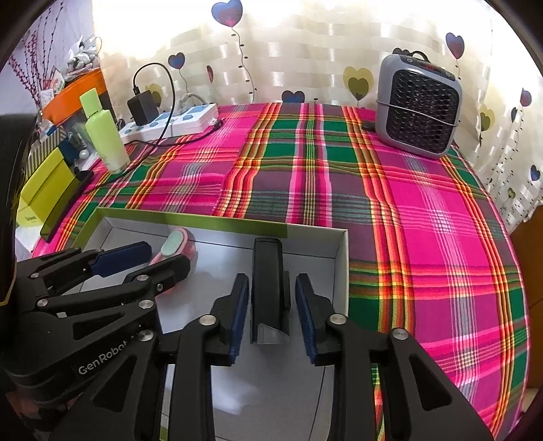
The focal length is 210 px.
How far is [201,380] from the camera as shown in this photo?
47mm

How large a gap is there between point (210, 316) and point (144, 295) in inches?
1.54

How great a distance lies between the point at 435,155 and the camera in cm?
20.3

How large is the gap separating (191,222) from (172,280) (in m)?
0.047

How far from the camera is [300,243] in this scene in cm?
13.8

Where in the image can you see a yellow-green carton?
[44,193]

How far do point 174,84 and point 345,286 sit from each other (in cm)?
53.6

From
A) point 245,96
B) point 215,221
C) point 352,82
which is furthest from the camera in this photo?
point 245,96

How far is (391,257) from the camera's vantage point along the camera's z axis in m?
0.141

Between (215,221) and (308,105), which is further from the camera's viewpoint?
(308,105)

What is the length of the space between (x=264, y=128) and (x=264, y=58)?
177 mm

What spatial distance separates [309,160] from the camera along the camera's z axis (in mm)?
221

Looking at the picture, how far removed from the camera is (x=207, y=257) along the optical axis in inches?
6.17

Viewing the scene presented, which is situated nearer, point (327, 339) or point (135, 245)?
point (327, 339)

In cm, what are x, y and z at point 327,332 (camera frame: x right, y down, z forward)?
(2.2, 4.1, 7.2)

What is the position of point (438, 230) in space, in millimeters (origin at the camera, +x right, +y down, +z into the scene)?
(160, 2, 150)

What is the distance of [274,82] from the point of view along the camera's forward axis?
1.114 ft

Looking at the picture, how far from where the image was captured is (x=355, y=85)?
12.56 inches
